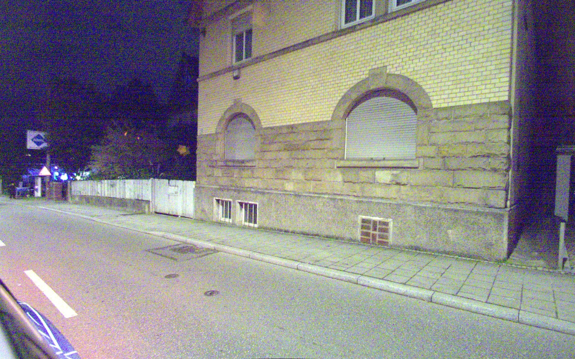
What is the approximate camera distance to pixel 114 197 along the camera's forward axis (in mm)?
16124

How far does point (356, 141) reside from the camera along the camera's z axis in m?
6.96

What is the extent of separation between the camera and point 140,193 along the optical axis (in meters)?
14.0

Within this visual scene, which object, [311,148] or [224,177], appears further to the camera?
[224,177]

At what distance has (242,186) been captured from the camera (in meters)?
9.25

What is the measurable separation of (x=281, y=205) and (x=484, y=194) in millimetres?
4639

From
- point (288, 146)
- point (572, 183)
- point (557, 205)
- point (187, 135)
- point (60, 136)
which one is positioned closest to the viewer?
point (288, 146)

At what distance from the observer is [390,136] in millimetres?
6425

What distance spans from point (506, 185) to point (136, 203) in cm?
1406

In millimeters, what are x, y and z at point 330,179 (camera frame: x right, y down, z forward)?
(1149, 31, 7179)

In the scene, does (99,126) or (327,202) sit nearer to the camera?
(327,202)

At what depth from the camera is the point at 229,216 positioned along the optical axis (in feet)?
32.3

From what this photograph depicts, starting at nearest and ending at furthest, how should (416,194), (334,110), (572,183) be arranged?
(416,194)
(334,110)
(572,183)

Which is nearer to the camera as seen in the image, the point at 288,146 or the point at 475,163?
the point at 475,163

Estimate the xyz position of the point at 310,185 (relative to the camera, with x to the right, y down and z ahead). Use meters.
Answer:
(0.69, 0.18, 7.52)

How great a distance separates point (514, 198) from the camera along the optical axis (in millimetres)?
5125

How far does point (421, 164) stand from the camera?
229 inches

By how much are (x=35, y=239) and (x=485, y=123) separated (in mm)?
10892

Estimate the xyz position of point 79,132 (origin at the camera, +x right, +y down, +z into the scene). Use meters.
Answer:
(-18.98, -4.19, 27.82)

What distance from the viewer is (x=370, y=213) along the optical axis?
21.1 ft

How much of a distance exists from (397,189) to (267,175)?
12.2 ft

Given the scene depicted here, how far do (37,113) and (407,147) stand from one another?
31.9 meters

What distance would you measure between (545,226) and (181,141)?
2248cm
